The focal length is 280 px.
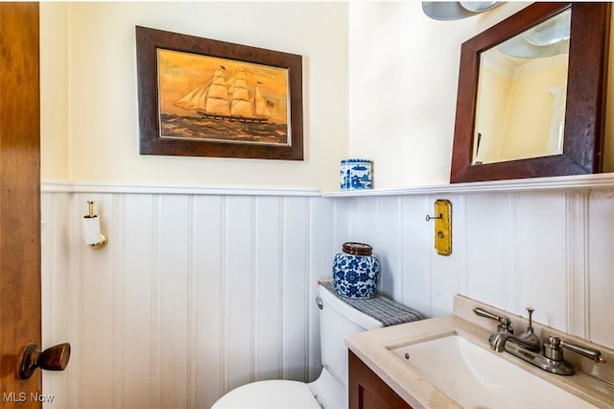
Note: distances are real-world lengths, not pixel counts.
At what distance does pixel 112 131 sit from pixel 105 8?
0.48 m

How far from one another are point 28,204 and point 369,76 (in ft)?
4.22

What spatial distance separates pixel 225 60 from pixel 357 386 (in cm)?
131

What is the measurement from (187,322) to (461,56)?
1.40 metres

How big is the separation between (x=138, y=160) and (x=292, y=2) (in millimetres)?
1032

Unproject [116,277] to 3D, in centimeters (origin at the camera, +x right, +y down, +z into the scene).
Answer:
(-75, 29, 109)

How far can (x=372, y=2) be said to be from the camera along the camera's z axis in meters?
1.29

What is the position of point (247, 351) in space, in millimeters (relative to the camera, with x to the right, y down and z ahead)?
(-267, 666, 1256)

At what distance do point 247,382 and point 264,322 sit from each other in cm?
27

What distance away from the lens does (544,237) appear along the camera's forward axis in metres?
0.68

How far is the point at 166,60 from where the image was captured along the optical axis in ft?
3.72

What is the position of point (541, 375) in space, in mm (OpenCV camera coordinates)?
(492, 359, 583)

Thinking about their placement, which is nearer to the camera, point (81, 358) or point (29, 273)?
point (29, 273)

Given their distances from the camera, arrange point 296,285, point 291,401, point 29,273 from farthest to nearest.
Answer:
point 296,285 → point 291,401 → point 29,273

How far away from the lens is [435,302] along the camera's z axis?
37.9 inches

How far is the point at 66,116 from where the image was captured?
1.02 meters

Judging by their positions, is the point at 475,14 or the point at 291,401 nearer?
the point at 475,14

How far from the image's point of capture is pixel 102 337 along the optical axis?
3.52ft

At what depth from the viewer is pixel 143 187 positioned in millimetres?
1107

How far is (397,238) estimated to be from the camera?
3.67 ft

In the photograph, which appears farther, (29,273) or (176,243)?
(176,243)

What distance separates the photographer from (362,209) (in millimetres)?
1335

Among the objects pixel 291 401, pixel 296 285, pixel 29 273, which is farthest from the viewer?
pixel 296 285
